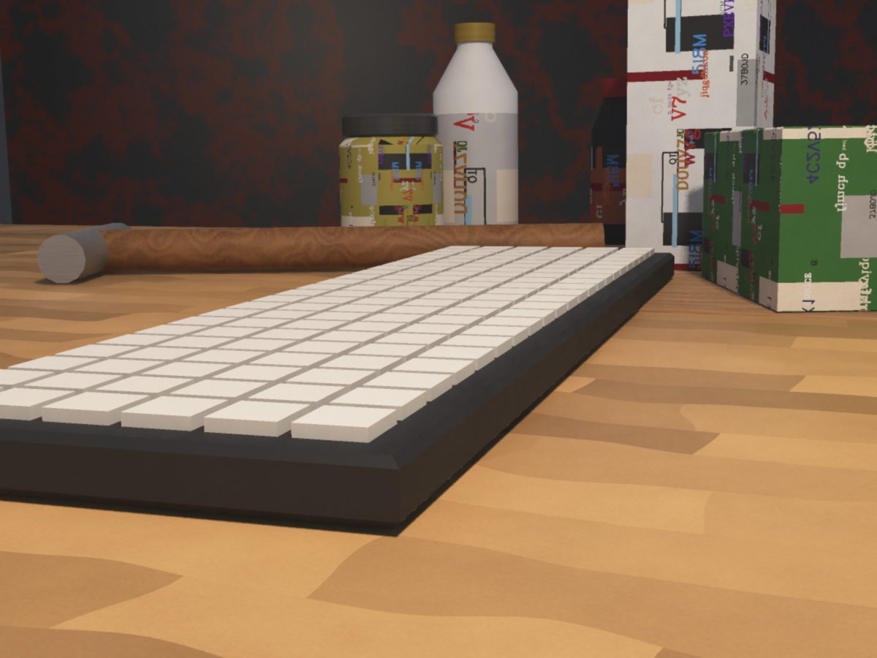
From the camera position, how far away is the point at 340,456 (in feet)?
0.703

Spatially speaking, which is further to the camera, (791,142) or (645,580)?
(791,142)

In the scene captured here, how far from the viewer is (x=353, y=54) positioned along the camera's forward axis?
306.9 cm

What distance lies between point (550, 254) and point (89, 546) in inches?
15.60

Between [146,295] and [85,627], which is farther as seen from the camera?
[146,295]

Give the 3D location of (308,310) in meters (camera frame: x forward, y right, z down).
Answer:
(0.388, -0.043, -0.006)

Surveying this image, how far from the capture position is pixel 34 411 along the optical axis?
0.806ft

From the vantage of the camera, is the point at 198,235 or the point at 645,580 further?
the point at 198,235

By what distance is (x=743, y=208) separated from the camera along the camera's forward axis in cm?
53.5

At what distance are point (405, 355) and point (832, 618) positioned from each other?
146mm

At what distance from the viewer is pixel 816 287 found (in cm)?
48.3

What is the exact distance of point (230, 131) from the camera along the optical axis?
10.052 ft

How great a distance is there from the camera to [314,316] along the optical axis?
372 mm

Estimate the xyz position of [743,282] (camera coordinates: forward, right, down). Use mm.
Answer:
(537, 141, -21)

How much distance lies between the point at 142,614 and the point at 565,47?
3078 mm

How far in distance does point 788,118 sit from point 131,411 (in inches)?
126.53

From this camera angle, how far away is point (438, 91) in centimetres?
84.6
